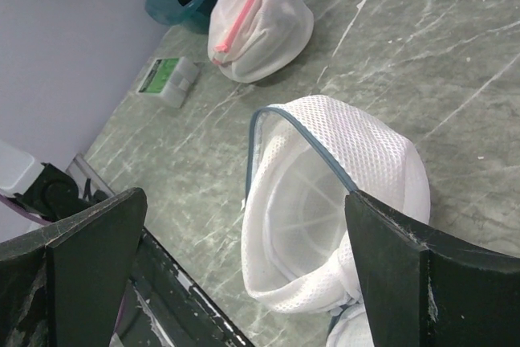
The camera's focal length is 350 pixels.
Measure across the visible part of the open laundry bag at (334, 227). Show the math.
True size ~ 16.7 cm
Opposite edges: (328, 310), (345, 103)
Size in the image = sqrt((345 - 328)**2 + (310 - 103)**2) = 208 px
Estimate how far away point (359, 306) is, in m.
0.275
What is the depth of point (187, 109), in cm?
60.5
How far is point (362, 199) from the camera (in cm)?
12.6
